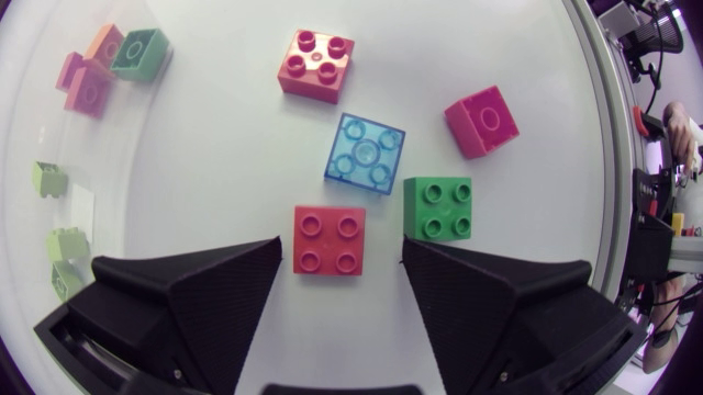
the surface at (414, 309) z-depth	13cm.
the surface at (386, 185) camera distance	11cm.
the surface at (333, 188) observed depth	13cm.
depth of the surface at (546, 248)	13cm.
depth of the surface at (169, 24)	13cm.
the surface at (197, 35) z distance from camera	13cm.
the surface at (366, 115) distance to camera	13cm.
